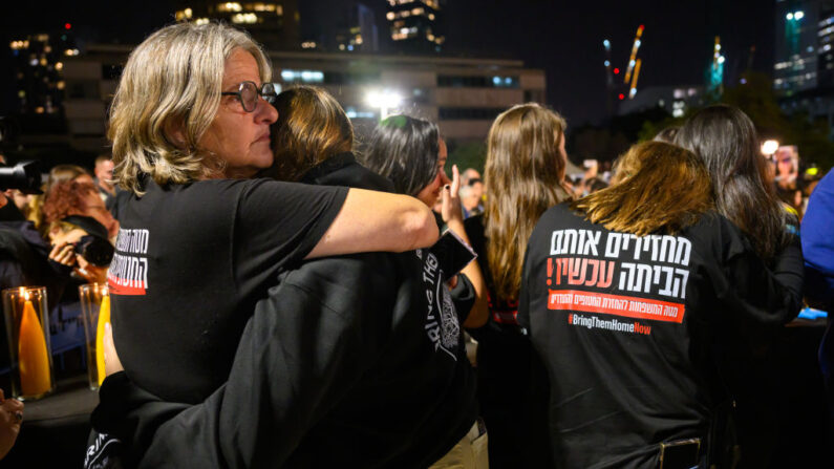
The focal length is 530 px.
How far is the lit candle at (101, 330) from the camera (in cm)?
208.6
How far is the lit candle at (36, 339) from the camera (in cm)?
201.4
